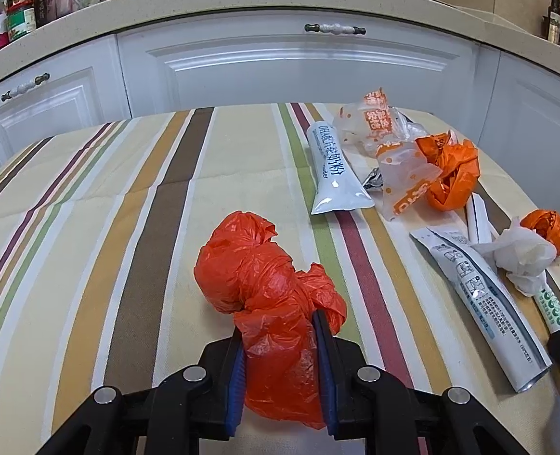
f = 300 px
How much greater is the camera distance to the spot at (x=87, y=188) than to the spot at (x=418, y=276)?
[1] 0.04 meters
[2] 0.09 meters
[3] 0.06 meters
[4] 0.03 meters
[2] 0.09 meters
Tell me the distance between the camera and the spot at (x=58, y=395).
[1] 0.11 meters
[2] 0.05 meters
[1] 0.11 meters
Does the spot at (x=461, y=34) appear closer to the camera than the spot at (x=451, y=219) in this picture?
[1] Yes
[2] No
[2] No
